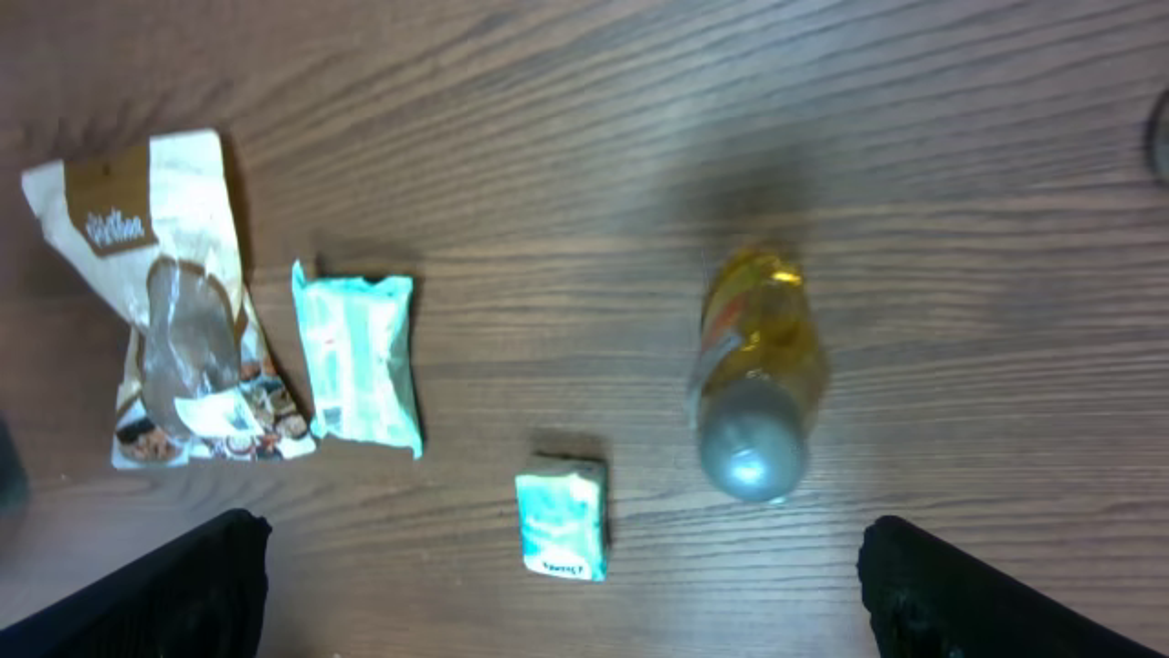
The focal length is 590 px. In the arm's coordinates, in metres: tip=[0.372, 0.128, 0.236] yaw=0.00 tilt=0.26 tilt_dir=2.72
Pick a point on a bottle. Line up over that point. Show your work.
Bottle: at (760, 371)
Spot straight below the gripper: (690, 253)
Gap right in the picture ≈ 0.033 m
Gap up in the picture ≈ -0.008 m
Picture right, in the arm's axes = (cos(yaw), sin(yaw)) = (cos(0.00), sin(0.00)) = (1.000, 0.000)
Picture up, in the arm's axes = (-sin(yaw), cos(yaw)) = (0.000, 1.000)
Move = gap right * picture right + gap up * picture up = 0.033 * (1.000, 0.000) + (-0.008) * (0.000, 1.000) = (0.033, -0.008) m
New position = tip + move = (0.372, 0.128) + (0.033, -0.008) = (0.405, 0.120) m
Distance to move = sqrt(0.033^2 + (-0.008)^2) = 0.034 m
Lined up already (within 0.02 m)? 0.034 >= 0.02, so no
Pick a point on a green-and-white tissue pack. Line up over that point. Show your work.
Green-and-white tissue pack: at (351, 309)
Spot straight below the gripper: (690, 253)
Gap right in the picture ≈ -0.193 m
Gap up in the picture ≈ -0.040 m
Picture right, in the arm's axes = (cos(yaw), sin(yaw)) = (cos(0.00), sin(0.00)) = (1.000, 0.000)
Picture up, in the arm's axes = (-sin(yaw), cos(yaw)) = (0.000, 1.000)
Move = gap right * picture right + gap up * picture up = -0.193 * (1.000, 0.000) + (-0.040) * (0.000, 1.000) = (-0.193, -0.040) m
New position = tip + move = (0.372, 0.128) + (-0.193, -0.040) = (0.179, 0.088) m
Distance to move = sqrt((-0.193)^2 + (-0.040)^2) = 0.197 m
Lined up already (within 0.02 m)? 0.197 >= 0.02, so no
